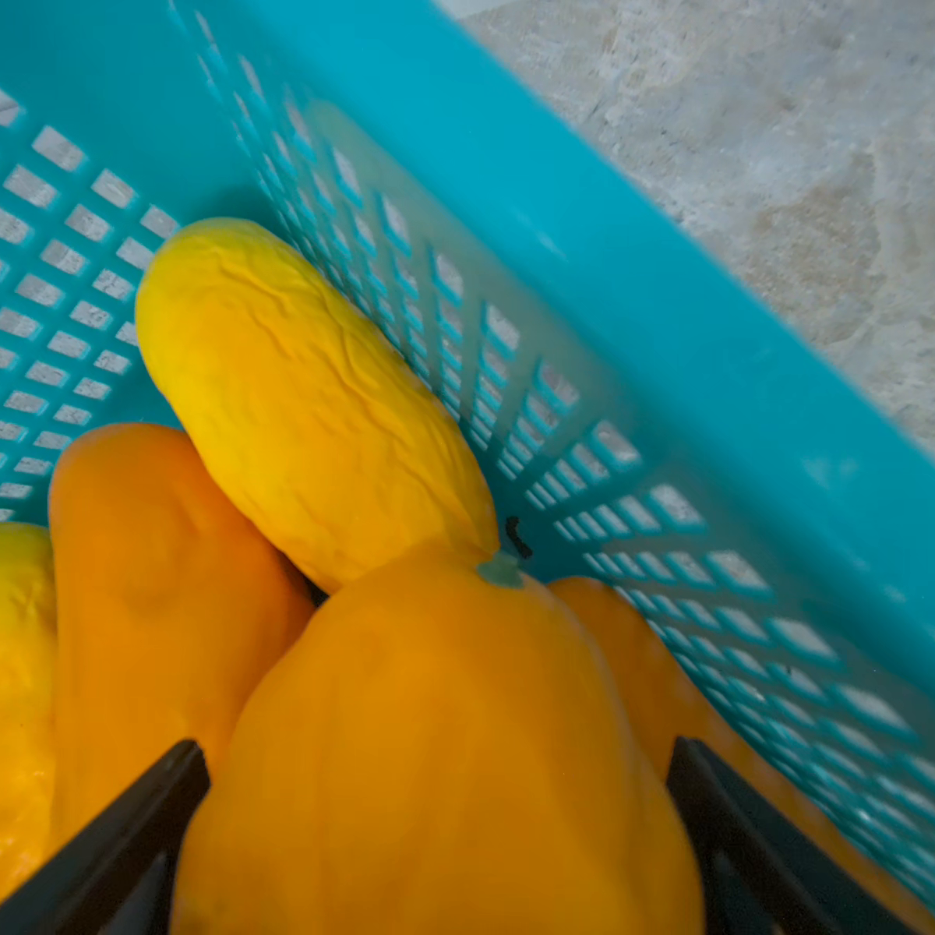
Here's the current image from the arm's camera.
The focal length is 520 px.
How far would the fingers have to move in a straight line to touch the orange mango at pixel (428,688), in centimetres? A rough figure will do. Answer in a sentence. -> The distance separating the orange mango at pixel (428,688) from the fingertips is 3 centimetres.
